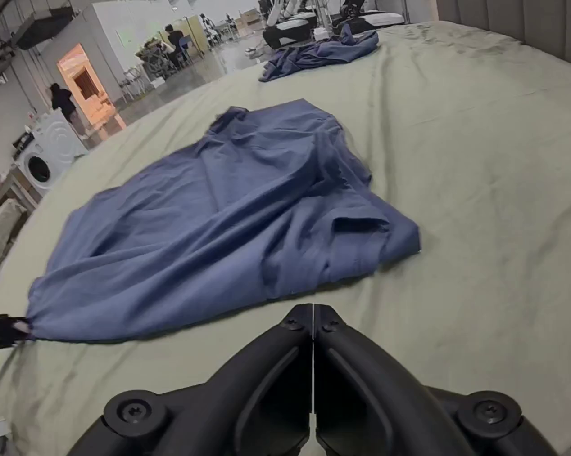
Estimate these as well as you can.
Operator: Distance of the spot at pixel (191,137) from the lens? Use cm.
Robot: 50.9 cm.
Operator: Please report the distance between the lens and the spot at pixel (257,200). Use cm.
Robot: 24.6 cm.
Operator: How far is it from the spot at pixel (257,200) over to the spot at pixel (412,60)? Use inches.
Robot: 20.1 in.
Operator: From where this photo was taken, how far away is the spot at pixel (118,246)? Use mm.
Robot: 323 mm.
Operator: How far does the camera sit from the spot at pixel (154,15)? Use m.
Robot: 4.945 m.
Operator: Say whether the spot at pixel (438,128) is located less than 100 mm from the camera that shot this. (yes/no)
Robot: No.
